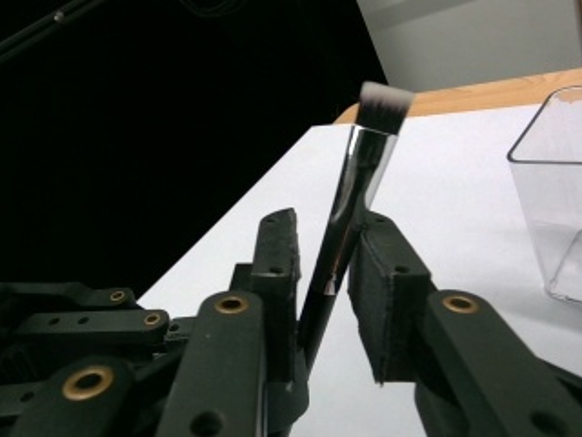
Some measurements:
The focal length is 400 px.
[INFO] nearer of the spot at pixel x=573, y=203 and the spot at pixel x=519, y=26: the spot at pixel x=573, y=203
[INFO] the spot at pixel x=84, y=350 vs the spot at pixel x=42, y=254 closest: the spot at pixel x=84, y=350
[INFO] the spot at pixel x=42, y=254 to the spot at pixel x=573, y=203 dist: 1.189 metres
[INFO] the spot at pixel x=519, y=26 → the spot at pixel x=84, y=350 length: 1.523 metres
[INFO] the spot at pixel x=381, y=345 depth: 0.079 metres
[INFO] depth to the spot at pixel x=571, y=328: 0.210 metres
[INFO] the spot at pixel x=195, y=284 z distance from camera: 0.440 metres
